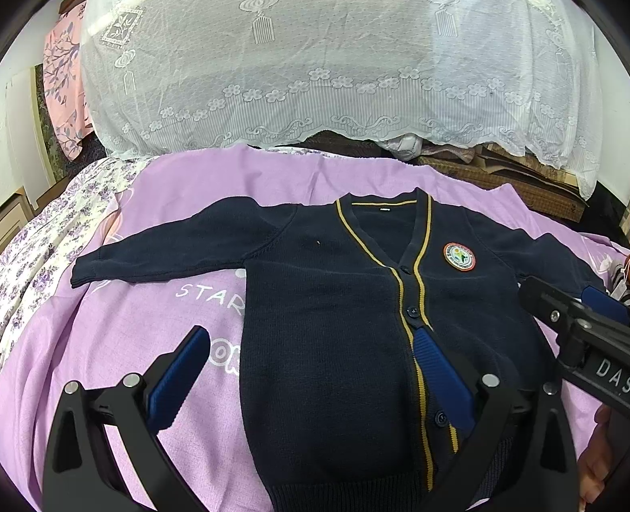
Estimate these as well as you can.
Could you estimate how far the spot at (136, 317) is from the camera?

roughly 0.210 m

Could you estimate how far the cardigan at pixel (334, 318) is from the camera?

roughly 0.229 m

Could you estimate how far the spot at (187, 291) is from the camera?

roughly 0.238 m

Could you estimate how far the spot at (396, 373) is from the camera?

roughly 0.179 m

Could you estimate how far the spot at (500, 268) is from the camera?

roughly 0.268 m

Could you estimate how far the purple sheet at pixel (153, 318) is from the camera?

roughly 0.211 m

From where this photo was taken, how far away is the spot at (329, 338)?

roughly 0.211 m

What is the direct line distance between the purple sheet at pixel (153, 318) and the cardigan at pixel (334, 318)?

roughly 0.187 m

